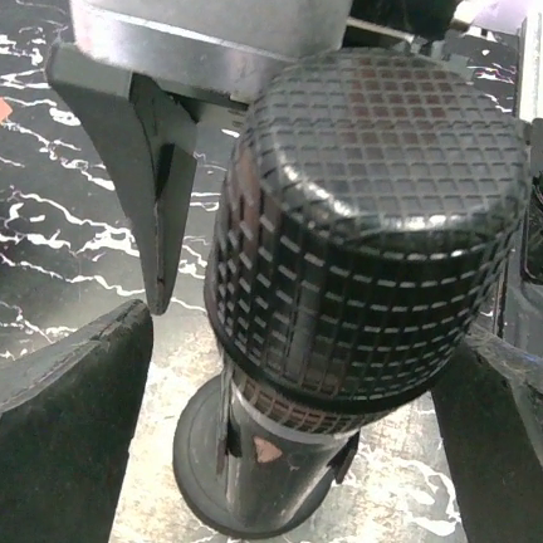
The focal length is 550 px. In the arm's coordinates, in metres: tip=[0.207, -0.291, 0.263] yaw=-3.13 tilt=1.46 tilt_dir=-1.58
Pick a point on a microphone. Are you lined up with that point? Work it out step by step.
Microphone: at (376, 185)
Spot straight below the gripper: (285, 311)
Gap right in the image ≈ 0.000 m
Gap up in the image ≈ -0.028 m, ignoring height (the point only appears above the landing spot because of the viewpoint)
Image right, in the arm's axes = (cos(yaw), sin(yaw)) = (cos(-3.13), sin(-3.13)) = (-1.000, -0.012)
Image up, in the arm's axes = (-sin(yaw), cos(yaw)) = (0.012, -1.000)
Move = gap right × image right + gap up × image up = 0.000 × (-1.000, -0.012) + (-0.028) × (0.012, -1.000) = (0.000, 0.028) m
New position = tip + move = (0.207, -0.291) + (0.000, 0.028) = (0.207, -0.263) m
Length of the move = √(0.000² + 0.028²) = 0.028 m
Lined up (within 0.02 m)? 0.028 ≥ 0.02, so no
